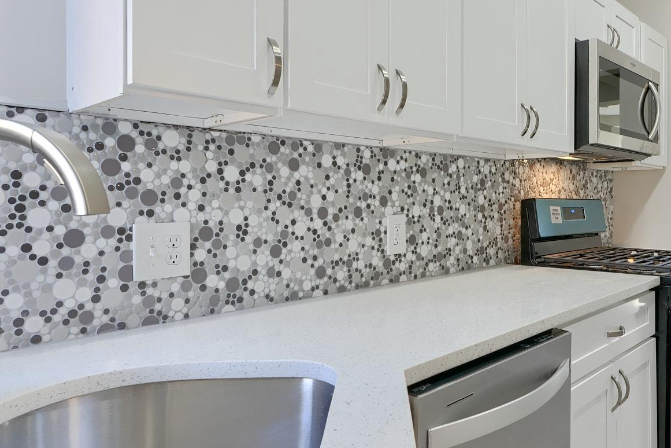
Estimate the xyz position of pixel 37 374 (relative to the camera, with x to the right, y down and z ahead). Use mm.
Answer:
(-468, 239, 946)

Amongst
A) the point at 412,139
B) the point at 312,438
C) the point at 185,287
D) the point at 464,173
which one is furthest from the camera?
the point at 464,173

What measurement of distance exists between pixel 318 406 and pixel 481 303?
65cm

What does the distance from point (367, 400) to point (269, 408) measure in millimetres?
266

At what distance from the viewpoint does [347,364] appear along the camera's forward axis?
3.00ft

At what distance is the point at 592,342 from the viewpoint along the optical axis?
1.40 m

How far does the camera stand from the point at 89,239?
1204 mm

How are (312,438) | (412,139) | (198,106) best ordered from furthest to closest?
1. (412,139)
2. (198,106)
3. (312,438)

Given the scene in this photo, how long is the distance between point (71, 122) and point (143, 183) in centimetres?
19

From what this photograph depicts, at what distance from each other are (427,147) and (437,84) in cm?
35

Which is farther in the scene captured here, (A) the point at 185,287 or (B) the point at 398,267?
(B) the point at 398,267

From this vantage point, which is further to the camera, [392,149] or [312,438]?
[392,149]

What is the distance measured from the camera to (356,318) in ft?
4.13

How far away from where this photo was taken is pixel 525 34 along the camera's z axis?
1.72 meters

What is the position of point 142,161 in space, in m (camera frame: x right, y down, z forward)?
(-0.42, -0.15, 1.26)

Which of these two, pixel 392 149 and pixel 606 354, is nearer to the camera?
pixel 606 354

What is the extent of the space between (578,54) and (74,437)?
2032mm

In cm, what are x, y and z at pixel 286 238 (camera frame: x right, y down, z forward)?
(-12, 4, 149)

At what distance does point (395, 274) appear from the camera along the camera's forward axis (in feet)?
5.86

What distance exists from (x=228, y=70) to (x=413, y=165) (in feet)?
3.08

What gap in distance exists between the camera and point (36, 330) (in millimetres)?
1153

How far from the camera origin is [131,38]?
92cm

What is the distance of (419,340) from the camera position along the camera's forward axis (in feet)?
3.44
